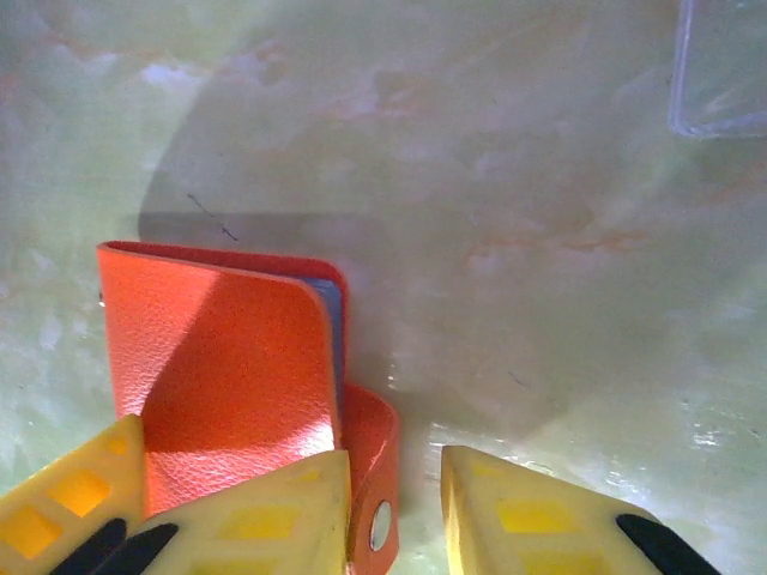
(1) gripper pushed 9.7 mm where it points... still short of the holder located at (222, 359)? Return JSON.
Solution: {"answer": true}
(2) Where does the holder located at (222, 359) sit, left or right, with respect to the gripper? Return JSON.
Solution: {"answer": "left"}
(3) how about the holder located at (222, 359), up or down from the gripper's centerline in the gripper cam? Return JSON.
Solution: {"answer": "up"}
